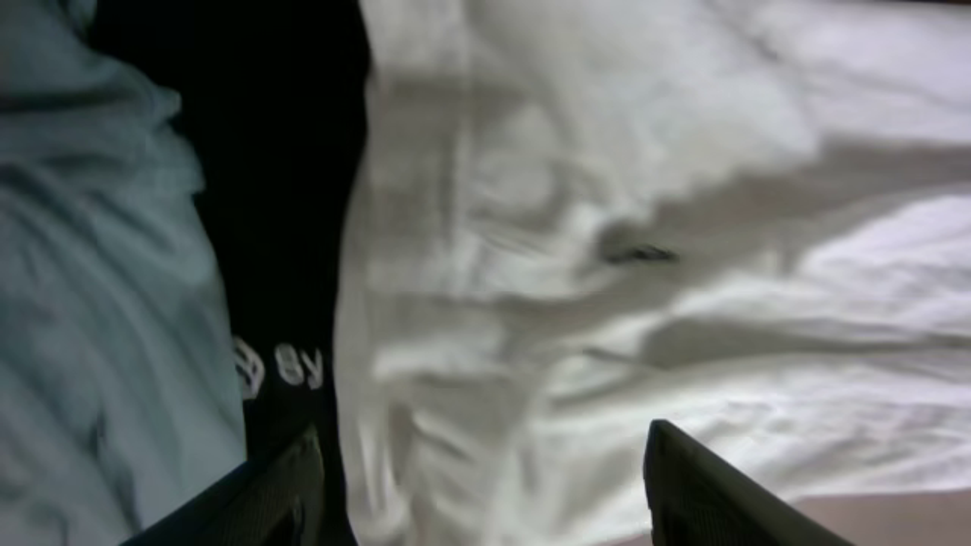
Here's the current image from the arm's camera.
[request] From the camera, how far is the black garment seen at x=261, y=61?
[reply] around 12.7 centimetres
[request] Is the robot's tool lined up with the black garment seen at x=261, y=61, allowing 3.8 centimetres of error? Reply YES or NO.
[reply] NO
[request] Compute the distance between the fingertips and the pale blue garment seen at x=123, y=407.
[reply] around 11.3 centimetres
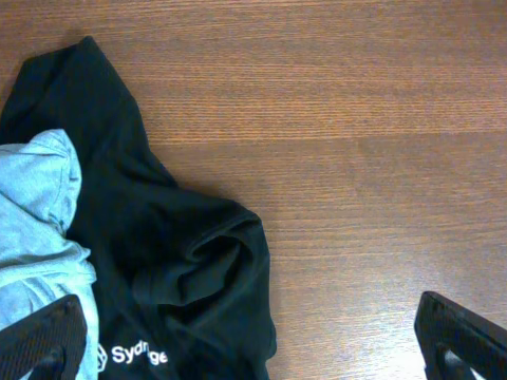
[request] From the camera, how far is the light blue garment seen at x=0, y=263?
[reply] around 23.5 centimetres
